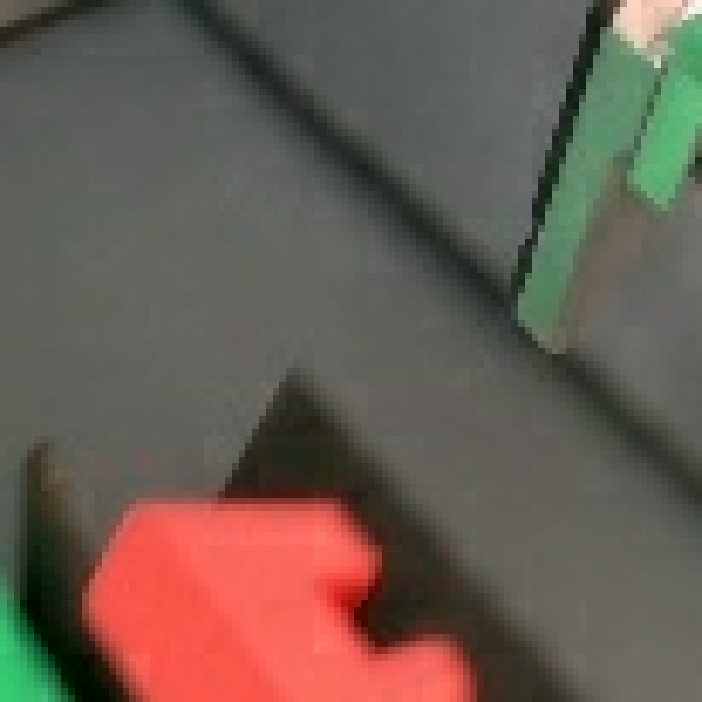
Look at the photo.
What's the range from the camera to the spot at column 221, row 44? about 19.7 inches
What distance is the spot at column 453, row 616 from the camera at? about 12.3 inches
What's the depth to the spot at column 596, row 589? about 14.6 inches
